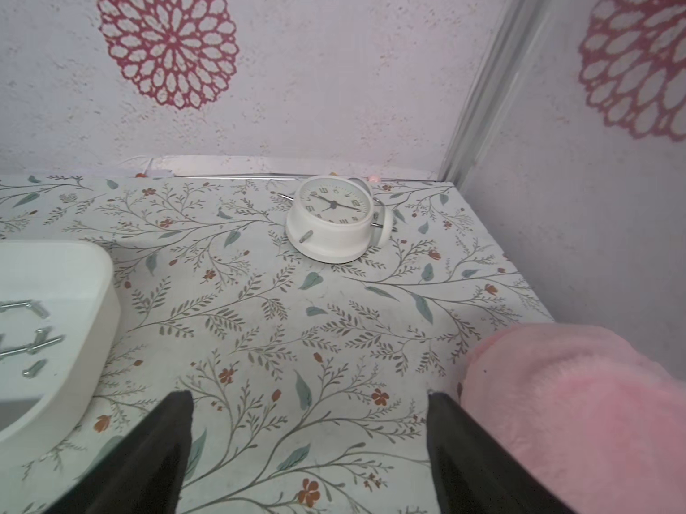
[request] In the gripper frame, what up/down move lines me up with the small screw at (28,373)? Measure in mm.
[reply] down by 115 mm
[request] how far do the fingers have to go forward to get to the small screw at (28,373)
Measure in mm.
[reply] 111 mm
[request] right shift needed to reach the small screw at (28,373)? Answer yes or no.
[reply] no
